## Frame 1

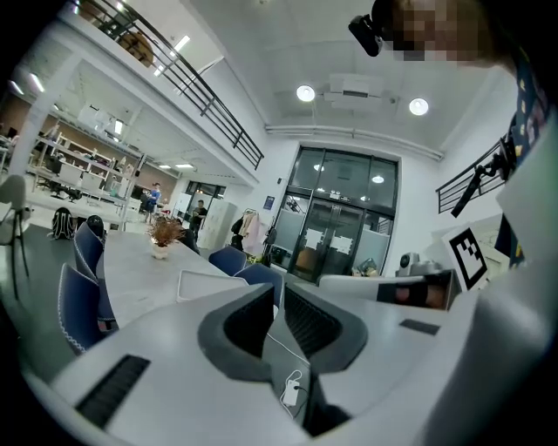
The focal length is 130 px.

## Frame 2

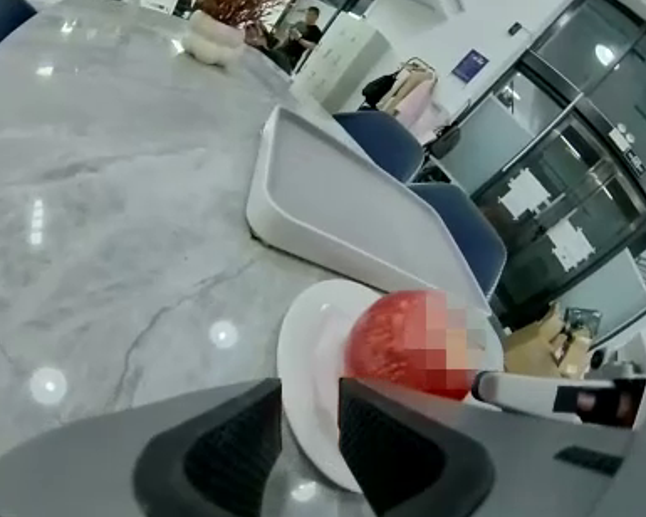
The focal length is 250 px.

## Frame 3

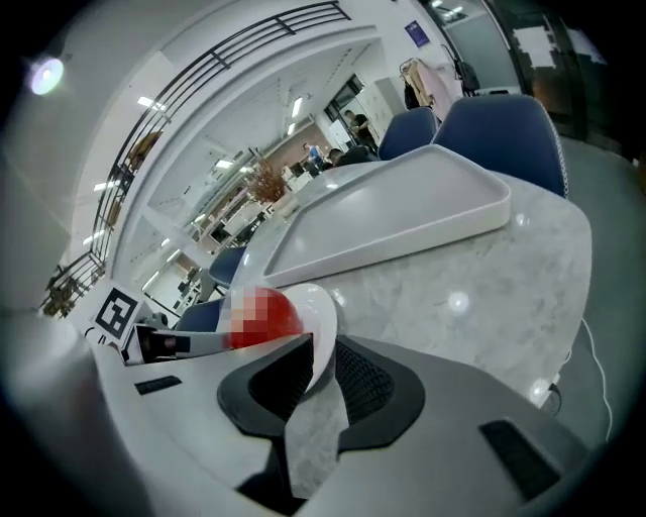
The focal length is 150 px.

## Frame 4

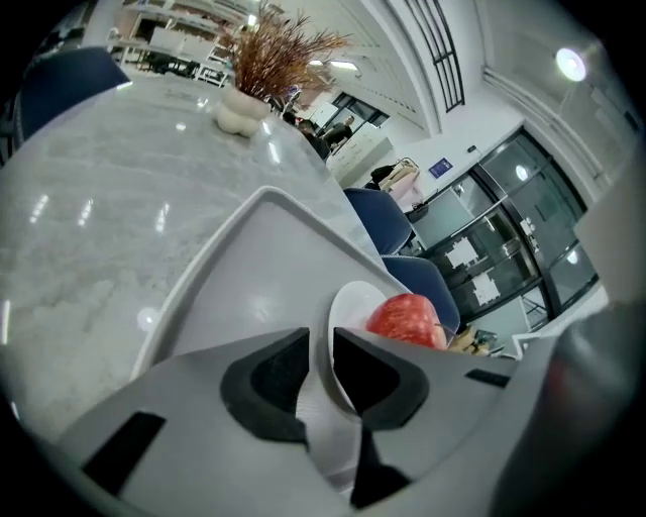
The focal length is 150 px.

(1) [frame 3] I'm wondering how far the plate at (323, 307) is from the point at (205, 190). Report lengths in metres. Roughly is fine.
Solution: 2.9
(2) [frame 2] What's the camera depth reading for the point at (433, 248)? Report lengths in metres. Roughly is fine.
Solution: 0.4
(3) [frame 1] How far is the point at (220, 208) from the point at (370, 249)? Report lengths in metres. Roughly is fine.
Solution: 4.8
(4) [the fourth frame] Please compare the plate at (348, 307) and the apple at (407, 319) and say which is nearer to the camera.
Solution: apple
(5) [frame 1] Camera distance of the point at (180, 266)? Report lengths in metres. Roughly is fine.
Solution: 0.7
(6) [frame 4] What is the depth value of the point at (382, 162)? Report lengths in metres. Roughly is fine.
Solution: 3.2
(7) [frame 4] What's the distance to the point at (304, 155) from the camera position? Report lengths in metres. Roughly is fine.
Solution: 0.4
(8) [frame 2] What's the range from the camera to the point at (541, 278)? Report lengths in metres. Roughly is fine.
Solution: 2.7
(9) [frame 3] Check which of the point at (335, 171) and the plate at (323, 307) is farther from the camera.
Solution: point at (335, 171)
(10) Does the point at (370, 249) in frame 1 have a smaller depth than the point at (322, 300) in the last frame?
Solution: no
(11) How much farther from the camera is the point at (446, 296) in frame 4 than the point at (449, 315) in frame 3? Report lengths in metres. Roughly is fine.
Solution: 0.3
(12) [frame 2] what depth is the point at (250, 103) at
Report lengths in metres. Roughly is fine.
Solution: 0.4
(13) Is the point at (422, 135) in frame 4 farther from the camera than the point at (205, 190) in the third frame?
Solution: yes
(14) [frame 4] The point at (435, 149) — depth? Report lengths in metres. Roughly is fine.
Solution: 2.4
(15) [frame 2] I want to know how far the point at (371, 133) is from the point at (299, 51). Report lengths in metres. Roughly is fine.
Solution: 3.2
